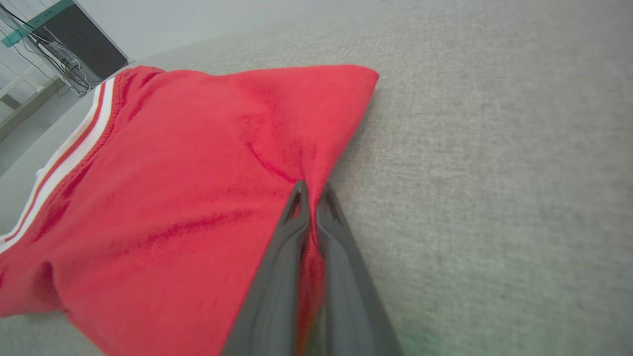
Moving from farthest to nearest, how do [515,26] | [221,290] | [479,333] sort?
[515,26] > [221,290] > [479,333]

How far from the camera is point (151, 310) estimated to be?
0.091 meters

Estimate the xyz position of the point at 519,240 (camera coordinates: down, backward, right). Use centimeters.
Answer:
(2.0, -7.4, 6.5)

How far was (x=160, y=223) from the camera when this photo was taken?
0.107 meters

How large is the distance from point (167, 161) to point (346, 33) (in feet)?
0.563

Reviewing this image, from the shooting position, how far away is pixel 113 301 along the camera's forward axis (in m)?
0.098

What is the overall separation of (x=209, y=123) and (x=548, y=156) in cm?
15.2

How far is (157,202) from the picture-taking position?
11.2cm

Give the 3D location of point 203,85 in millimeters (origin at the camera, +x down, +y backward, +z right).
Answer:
(-58, -156, -72)

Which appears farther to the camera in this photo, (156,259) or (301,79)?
(301,79)

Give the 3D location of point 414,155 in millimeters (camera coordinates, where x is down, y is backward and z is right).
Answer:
(-9, -105, 43)

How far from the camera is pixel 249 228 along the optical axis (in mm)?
99

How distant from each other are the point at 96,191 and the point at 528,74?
23.1 cm

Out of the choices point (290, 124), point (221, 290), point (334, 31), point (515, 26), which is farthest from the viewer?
point (334, 31)

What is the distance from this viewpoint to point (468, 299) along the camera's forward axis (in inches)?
2.75

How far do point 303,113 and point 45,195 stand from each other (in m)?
0.171

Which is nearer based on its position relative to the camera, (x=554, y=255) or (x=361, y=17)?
(x=554, y=255)

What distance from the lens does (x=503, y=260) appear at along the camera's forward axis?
73 millimetres

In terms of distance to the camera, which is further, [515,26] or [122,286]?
[515,26]

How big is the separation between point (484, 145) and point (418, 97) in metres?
0.043

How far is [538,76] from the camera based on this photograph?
0.110 m

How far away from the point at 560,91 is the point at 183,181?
6.90 inches

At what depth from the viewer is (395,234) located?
88 millimetres
